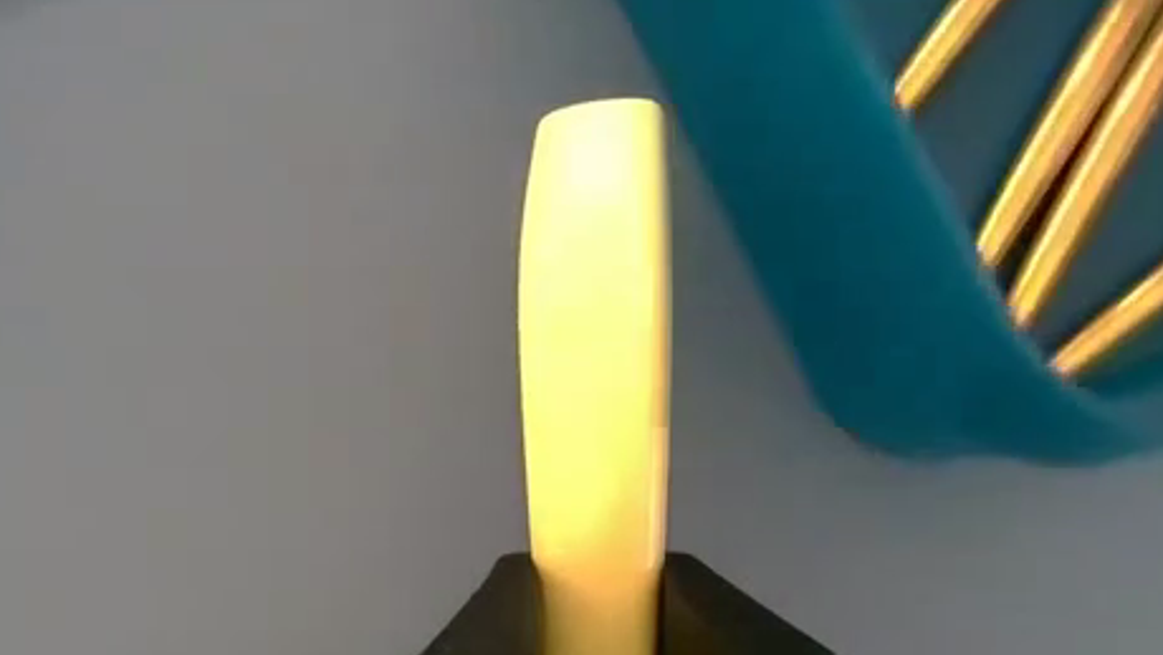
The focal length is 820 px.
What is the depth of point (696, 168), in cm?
17.0
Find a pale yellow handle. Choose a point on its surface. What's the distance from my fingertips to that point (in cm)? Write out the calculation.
Where the fingertips would meet: pixel (593, 589), depth ≈ 11.0 cm
Pale yellow handle: pixel (592, 299), depth ≈ 8.7 cm
Forward = object depth - fingertip depth = 8.7 - 11.0 = -2.3 cm
Right of the fingertips ≈ -0.2 cm
Down from the fingertips ≈ -3.5 cm
Distance = sqrt(forward^2 + right^2 + down^2) = sqrt((-2.3)^2 + (-0.2)^2 + (-3.5)^2) = 4.2 cm
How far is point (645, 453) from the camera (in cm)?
9.2
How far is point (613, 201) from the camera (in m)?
0.085
